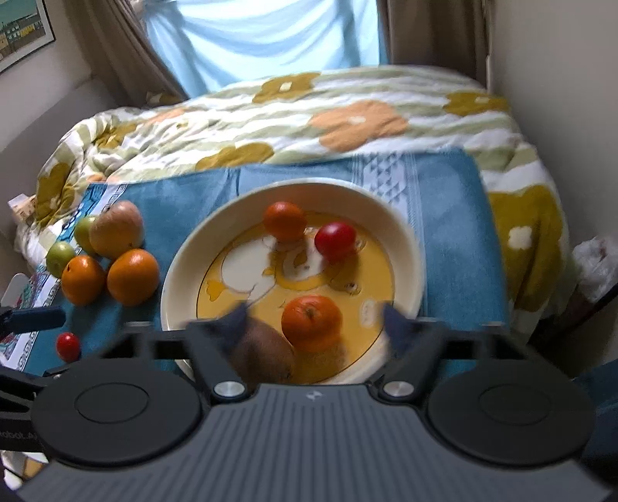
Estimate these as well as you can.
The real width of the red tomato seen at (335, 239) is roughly 0.033 meters.
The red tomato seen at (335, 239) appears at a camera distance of 0.224 meters.
